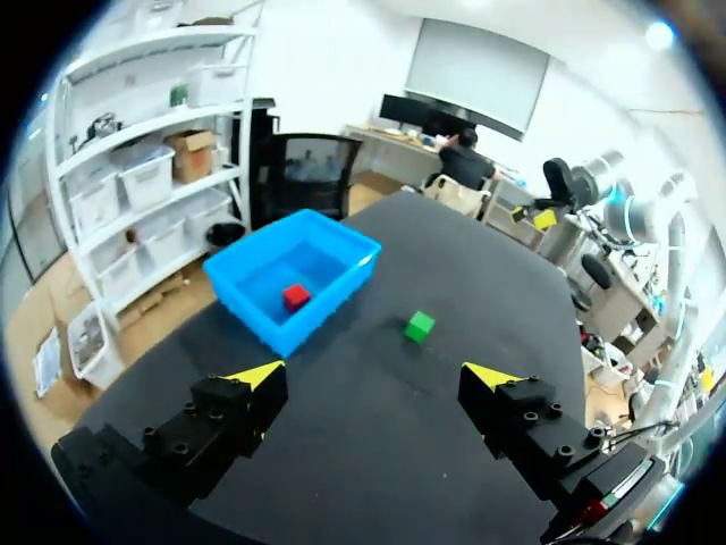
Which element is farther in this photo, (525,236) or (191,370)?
(525,236)

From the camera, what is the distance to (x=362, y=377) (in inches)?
11.21

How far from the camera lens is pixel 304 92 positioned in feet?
5.403

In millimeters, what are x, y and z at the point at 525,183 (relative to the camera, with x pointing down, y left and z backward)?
(-1060, -1706, -2133)

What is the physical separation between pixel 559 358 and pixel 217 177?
161.3cm

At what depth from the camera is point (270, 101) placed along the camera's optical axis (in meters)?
1.285

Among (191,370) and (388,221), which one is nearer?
(191,370)

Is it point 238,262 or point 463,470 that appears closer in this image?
point 463,470

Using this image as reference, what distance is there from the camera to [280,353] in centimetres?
27.1

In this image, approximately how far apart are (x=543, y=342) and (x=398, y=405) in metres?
0.364

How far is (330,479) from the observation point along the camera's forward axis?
179mm

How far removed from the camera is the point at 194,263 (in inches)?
50.02

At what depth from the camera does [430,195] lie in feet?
6.000

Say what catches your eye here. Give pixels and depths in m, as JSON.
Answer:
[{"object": "blue plastic box", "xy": [244, 302], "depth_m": 0.245}, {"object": "red cube", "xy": [296, 296], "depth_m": 0.321}, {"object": "green cube", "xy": [420, 328], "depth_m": 0.331}]

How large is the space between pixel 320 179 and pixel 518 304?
3.450 feet

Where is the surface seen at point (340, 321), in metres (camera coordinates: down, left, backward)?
(0.064, 0.047, -0.344)

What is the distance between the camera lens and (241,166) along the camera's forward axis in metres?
1.149

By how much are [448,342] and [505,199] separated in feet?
9.364
